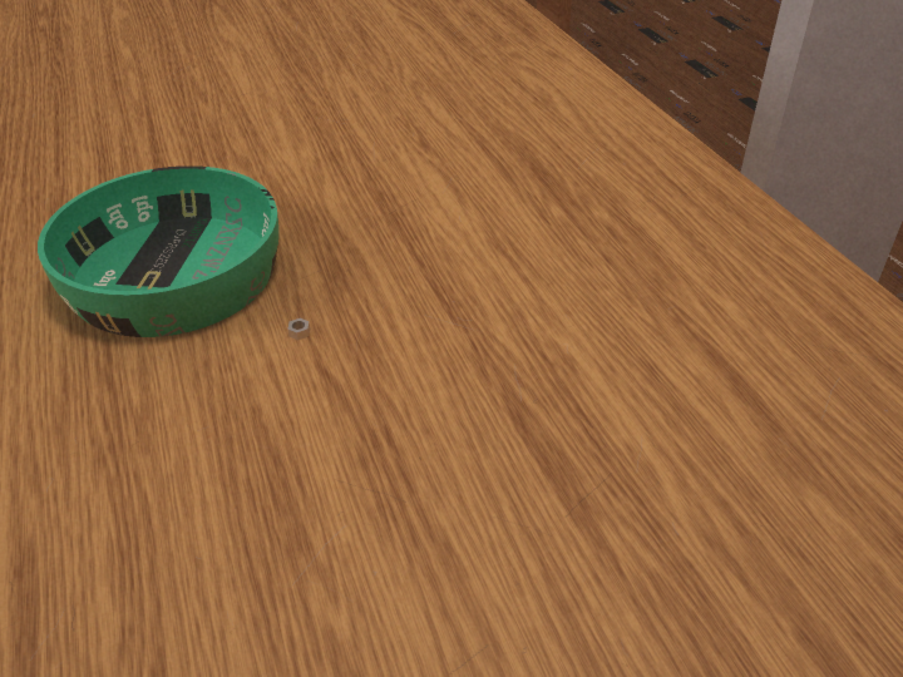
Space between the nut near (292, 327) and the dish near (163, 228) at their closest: 2.8 cm
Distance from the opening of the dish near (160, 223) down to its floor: 2.9 cm
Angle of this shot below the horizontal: 41°
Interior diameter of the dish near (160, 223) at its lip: 11.2 cm
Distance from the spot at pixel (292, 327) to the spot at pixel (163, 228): 12.4 cm
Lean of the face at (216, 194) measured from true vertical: 10°
